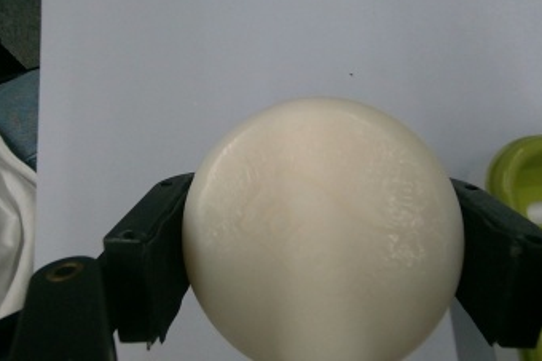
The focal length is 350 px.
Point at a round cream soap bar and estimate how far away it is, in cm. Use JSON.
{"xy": [322, 222], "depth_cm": 7.0}
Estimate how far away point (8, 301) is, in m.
0.25
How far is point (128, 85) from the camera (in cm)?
19.0
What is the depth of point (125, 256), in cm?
6.4
